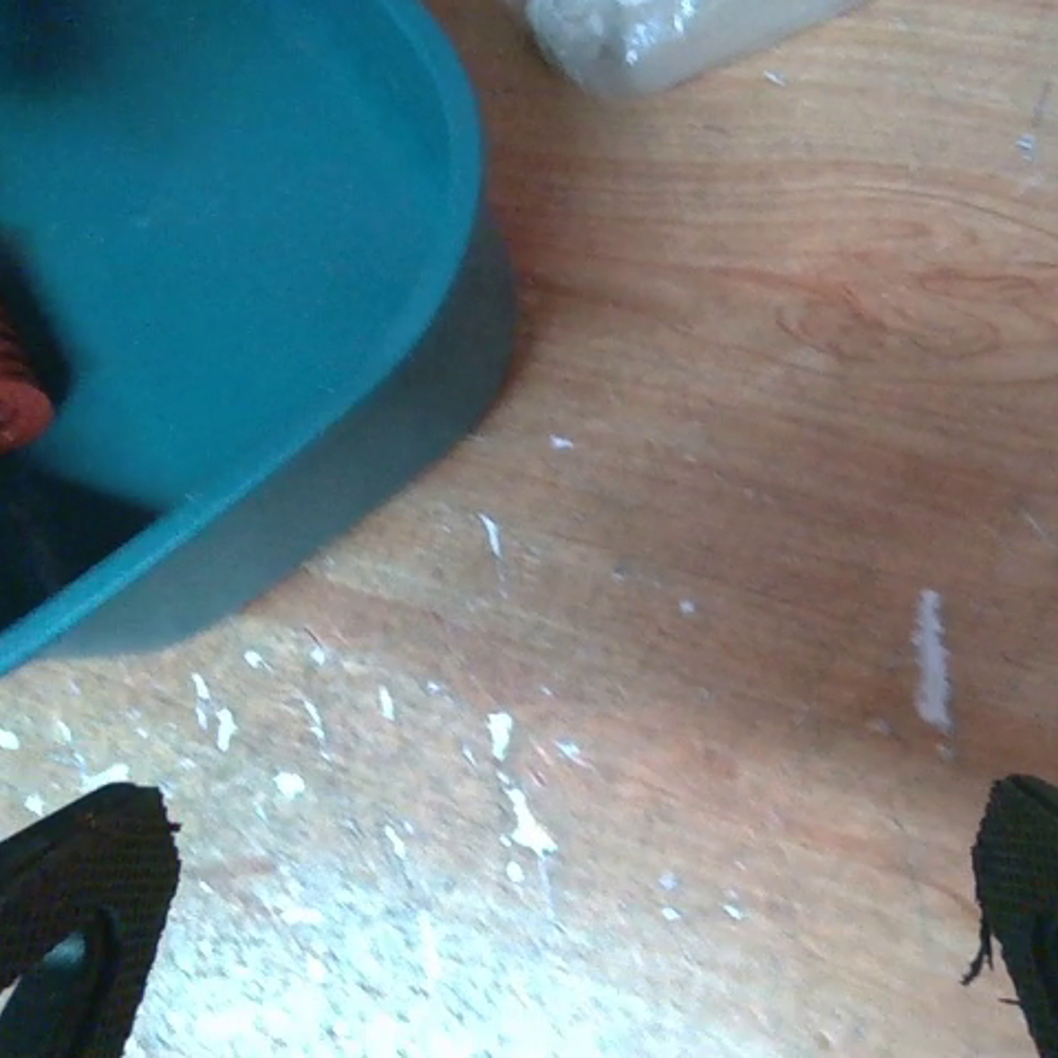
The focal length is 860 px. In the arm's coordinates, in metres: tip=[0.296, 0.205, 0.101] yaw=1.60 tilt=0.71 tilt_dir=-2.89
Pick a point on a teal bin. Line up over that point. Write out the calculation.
Teal bin: pixel (232, 232)
Spot straight below the gripper: (658, 772)
Offset right in the image ~ -0.107 m
Offset up in the image ~ 0.136 m
Image right, in the arm's axes = (cos(yaw), sin(yaw)) = (cos(1.60), sin(1.60)) = (-0.029, 1.000)
Image up, in the arm's axes = (-sin(yaw), cos(yaw)) = (-1.000, -0.029)
Move = offset right * image right + offset up * image up = -0.107 * (-0.029, 1.000) + 0.136 * (-1.000, -0.029) = (-0.133, -0.111) m
Goal = tip + move = (0.296, 0.205) + (-0.133, -0.111) = (0.163, 0.094) m
Distance to move = sqrt((-0.133)**2 + (-0.111)**2) = 0.173 m
Lined up before moving (within 0.02 m)? 0.173 >= 0.02, so no
